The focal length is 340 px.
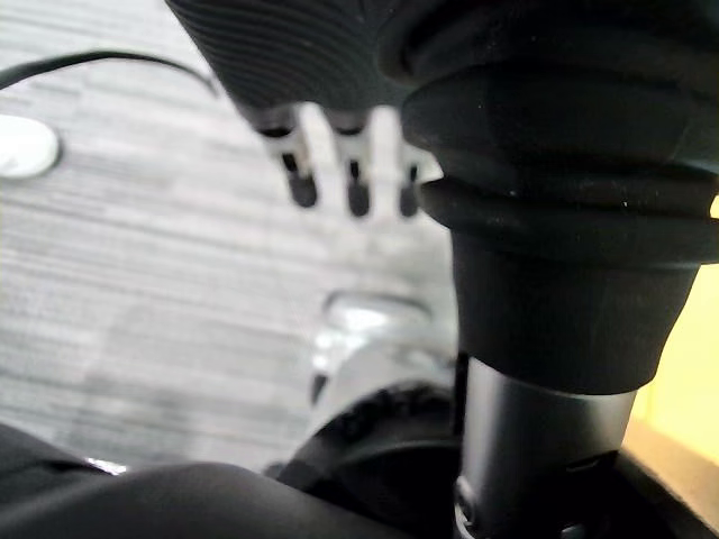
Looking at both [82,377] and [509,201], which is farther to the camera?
[82,377]

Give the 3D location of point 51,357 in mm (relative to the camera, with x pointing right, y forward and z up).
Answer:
(-542, 584, -132)

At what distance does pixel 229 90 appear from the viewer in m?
0.114

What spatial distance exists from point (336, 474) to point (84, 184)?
71.8cm

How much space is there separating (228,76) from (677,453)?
158 mm

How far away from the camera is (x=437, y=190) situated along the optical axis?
73mm

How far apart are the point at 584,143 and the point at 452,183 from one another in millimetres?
24

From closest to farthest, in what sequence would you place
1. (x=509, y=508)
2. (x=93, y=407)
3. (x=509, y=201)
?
(x=509, y=201) < (x=509, y=508) < (x=93, y=407)

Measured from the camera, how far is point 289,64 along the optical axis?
0.261 ft

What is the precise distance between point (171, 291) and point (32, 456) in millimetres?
595

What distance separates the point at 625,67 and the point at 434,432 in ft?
0.445

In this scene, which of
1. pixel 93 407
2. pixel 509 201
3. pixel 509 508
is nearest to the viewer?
pixel 509 201

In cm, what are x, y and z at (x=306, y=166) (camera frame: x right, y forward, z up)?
(-3.8, 20.3, 6.7)

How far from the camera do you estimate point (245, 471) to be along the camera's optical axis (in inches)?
3.33

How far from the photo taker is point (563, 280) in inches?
2.55

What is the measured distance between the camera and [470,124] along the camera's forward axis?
0.201 ft

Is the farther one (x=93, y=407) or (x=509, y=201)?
(x=93, y=407)

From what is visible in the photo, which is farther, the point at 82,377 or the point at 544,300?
the point at 82,377

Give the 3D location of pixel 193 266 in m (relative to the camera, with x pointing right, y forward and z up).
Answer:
(-0.309, 0.604, 0.024)

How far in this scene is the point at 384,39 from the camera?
2.62 inches

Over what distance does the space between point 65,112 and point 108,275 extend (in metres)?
0.301

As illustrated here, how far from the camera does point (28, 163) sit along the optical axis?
1.959 feet

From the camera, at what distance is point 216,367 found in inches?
23.51
